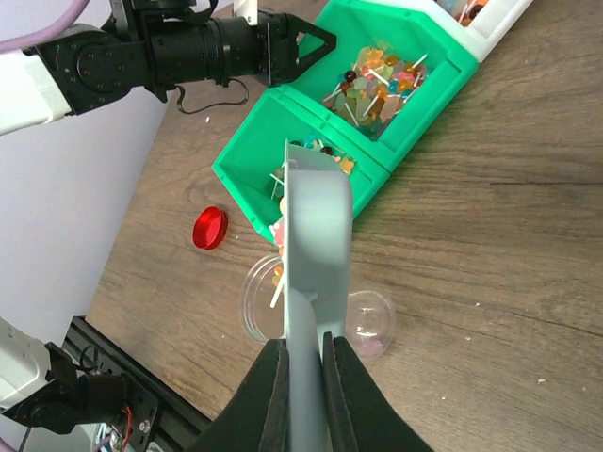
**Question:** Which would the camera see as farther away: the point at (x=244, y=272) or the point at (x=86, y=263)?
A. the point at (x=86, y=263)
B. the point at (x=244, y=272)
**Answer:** A.

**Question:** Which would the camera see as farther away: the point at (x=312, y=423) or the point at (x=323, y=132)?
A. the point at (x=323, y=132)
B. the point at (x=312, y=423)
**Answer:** A.

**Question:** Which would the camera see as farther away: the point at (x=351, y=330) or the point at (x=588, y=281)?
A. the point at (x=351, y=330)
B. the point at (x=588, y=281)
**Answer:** A.

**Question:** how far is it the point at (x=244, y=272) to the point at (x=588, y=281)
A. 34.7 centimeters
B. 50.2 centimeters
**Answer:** A.

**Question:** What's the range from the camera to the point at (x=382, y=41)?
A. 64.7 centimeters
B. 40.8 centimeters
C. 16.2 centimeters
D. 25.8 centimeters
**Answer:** B.

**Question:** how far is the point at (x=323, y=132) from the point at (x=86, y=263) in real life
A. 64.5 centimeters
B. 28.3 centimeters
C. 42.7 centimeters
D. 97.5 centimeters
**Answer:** A.

